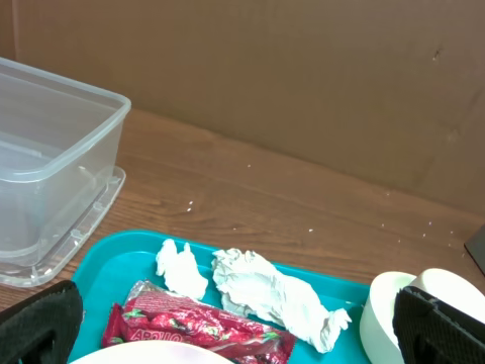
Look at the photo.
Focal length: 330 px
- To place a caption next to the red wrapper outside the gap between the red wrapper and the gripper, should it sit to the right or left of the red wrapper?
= left
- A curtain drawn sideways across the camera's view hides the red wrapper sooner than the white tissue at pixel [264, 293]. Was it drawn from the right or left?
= left
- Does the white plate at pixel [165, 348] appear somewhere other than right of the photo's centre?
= yes
